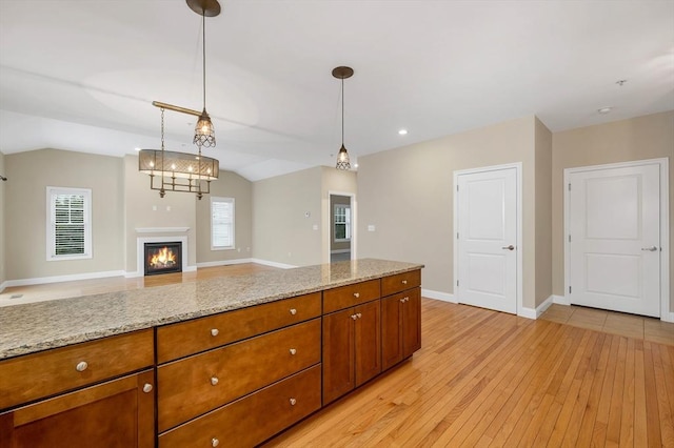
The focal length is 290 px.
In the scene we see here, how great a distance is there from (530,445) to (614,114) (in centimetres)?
432

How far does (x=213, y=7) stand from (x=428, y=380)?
3252 mm

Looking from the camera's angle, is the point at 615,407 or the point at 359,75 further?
the point at 359,75

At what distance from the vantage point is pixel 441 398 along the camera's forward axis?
2207 millimetres

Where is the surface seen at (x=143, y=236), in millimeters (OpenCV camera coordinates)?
(-4922, 308, 7340)

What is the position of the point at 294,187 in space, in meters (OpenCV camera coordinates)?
(-1.24, -1.06, 8.38)

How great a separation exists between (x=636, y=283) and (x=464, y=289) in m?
2.20

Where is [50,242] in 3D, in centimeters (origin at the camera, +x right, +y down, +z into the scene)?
(-658, 42, 661)

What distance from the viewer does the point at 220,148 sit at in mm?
5844

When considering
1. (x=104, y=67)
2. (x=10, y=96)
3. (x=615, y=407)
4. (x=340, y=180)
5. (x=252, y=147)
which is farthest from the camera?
(x=340, y=180)

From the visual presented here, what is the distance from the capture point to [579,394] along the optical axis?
2.23 m

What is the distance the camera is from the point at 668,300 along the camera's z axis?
3.75m

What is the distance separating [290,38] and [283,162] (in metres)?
5.75

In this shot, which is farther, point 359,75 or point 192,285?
point 359,75

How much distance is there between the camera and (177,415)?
1349mm

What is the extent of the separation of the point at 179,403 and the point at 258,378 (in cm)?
40

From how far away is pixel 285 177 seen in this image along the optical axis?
867 cm

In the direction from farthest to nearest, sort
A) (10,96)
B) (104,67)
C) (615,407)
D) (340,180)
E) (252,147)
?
(340,180) → (252,147) → (10,96) → (104,67) → (615,407)

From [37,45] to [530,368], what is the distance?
505 cm

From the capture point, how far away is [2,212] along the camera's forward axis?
19.6 feet

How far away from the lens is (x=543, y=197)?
4223mm

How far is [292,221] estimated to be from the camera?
8430 mm
